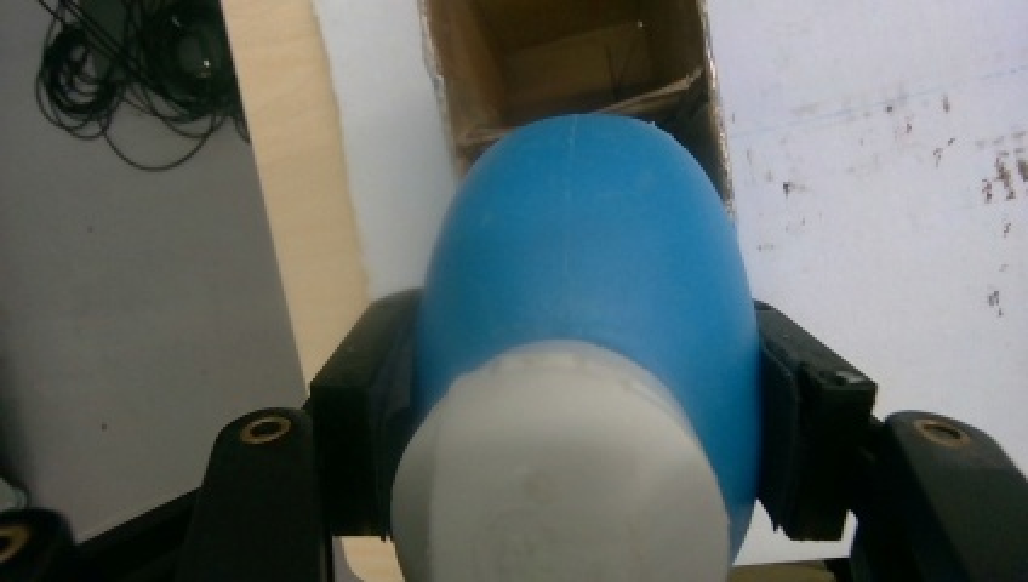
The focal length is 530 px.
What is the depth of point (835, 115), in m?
0.34
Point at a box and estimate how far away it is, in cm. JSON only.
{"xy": [534, 59], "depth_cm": 36.2}
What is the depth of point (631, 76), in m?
0.35
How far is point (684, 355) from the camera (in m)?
0.08
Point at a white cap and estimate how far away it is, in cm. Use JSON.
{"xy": [554, 488], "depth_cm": 5.7}
